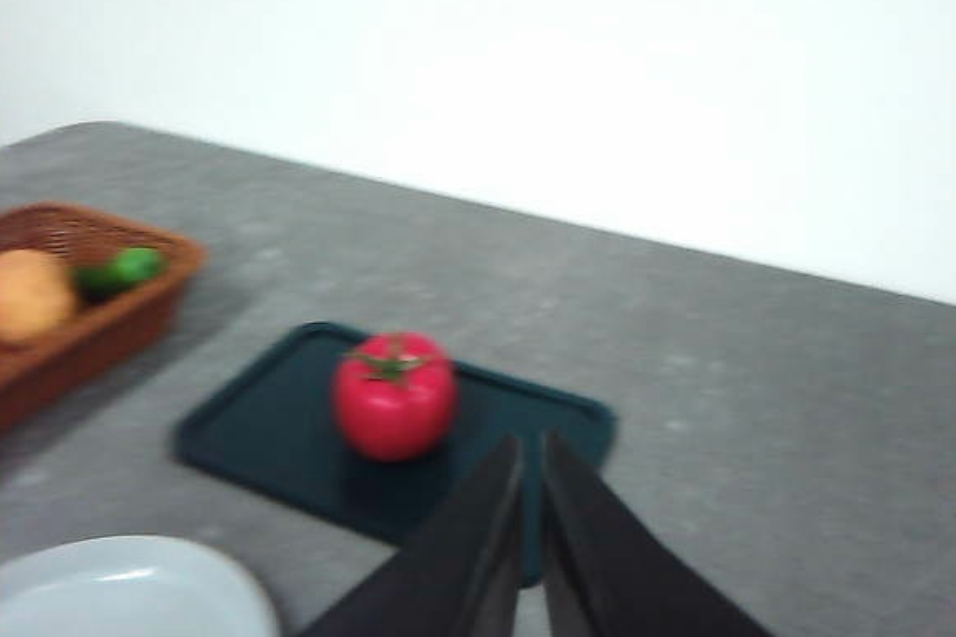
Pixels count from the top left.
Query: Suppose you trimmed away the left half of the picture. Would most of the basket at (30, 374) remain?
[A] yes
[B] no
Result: [B] no
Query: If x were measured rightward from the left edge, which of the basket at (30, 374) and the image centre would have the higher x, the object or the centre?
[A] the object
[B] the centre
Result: [B] the centre
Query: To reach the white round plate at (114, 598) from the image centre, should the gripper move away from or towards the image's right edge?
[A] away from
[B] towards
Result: [A] away from
